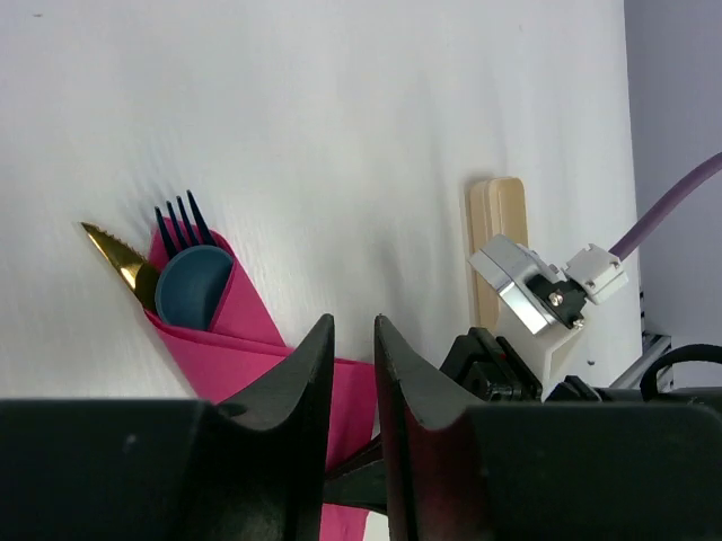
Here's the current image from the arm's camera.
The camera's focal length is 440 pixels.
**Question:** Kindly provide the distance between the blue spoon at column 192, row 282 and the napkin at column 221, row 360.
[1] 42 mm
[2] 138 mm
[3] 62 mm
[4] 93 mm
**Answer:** 1

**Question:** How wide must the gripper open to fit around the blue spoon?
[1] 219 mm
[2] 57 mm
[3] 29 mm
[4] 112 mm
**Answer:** 3

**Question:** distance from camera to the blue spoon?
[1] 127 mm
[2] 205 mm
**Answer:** 2

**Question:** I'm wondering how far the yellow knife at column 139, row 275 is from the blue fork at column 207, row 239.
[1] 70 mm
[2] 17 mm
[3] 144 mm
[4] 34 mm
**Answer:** 4

